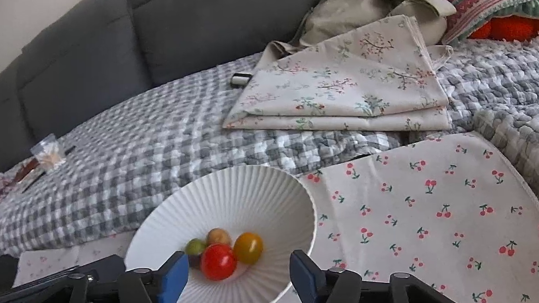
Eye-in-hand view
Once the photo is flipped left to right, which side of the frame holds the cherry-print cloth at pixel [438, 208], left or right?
left

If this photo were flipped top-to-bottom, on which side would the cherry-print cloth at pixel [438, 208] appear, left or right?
right

